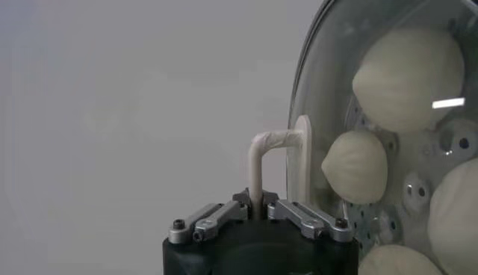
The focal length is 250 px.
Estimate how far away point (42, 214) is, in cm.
47.4
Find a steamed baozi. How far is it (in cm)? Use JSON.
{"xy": [355, 167], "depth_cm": 22.6}
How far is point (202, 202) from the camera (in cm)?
49.5
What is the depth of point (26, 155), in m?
0.476
